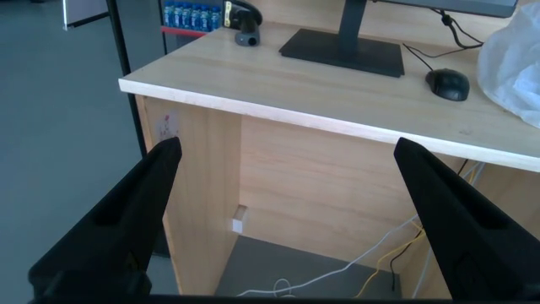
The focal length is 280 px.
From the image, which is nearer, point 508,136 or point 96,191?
point 508,136

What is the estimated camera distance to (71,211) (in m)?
1.415

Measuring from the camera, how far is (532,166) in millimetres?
305

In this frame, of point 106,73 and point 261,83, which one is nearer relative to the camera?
point 261,83

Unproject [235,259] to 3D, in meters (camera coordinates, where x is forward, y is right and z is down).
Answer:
(1.181, -0.132, 0.435)

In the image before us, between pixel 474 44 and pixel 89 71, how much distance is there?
268.2 centimetres

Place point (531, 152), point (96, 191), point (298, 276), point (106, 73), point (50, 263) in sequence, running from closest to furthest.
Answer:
point (50, 263)
point (531, 152)
point (298, 276)
point (96, 191)
point (106, 73)

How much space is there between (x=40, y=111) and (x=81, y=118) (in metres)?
0.334

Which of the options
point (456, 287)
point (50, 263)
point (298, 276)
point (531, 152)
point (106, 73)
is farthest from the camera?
point (106, 73)

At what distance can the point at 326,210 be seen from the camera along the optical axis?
1.061 meters

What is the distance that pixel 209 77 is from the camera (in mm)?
400

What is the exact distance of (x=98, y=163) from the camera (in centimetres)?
164.8

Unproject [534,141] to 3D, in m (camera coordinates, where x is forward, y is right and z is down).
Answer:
(0.330, 0.326, -0.021)

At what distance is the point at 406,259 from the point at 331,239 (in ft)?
0.969

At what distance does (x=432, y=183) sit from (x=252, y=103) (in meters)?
0.268

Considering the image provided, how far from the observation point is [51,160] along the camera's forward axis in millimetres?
1656

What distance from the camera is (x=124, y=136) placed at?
71.30 inches

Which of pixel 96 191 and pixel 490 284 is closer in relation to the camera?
pixel 490 284

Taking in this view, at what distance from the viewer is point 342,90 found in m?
0.405

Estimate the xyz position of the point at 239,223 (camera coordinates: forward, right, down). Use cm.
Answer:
(111.4, -11.1, 26.3)

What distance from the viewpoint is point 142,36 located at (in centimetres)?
262.6

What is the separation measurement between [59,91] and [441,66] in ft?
8.383

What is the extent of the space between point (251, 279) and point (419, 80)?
3.165ft
